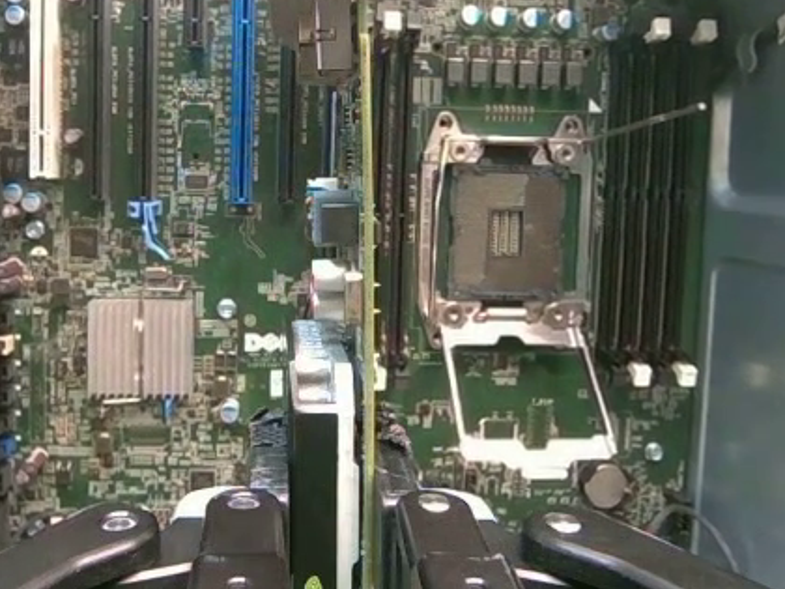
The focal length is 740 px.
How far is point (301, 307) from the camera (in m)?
0.322
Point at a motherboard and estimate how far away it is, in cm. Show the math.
Location: (169, 219)
Edges: (4, 186), (701, 186)
Span in pixels = 701 - 4 = 697 px
True span ≈ 30.3 cm
Depth = focal length * true span / span in pixels = 740 * 30.3 / 697 = 32.2 cm
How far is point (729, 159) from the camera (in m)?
0.318
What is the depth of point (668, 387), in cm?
33.1
